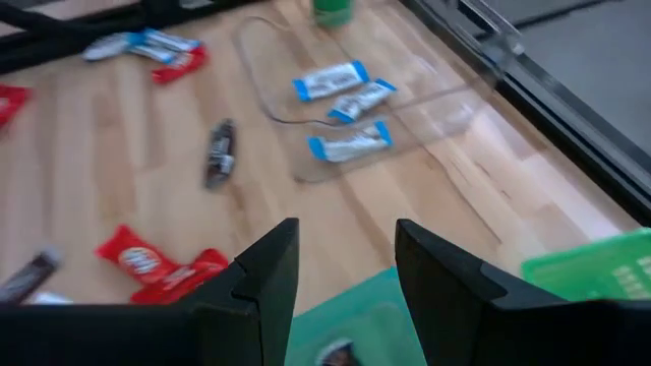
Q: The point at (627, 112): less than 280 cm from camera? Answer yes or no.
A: Yes.
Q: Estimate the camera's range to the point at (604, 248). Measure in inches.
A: 9.6 in.
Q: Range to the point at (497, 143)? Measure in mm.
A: 368 mm.
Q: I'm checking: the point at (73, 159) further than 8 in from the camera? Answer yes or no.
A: Yes.
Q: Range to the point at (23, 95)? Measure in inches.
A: 17.8 in.
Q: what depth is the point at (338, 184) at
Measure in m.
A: 0.352 m.
